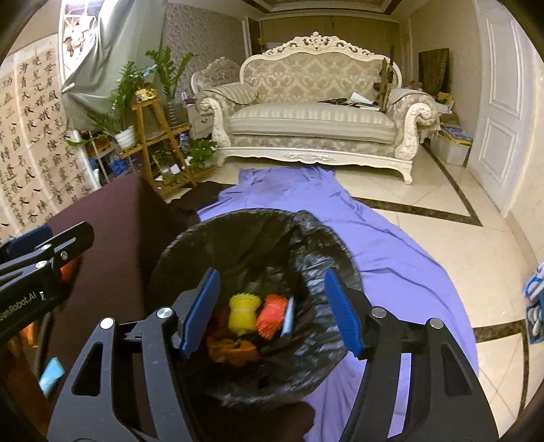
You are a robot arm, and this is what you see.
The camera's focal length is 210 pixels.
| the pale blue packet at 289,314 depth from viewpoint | 30 centimetres |
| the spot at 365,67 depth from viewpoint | 140 centimetres |
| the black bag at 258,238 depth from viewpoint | 34 centimetres |
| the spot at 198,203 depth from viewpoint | 135 centimetres |
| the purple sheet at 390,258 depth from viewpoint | 86 centimetres |
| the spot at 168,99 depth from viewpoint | 116 centimetres |
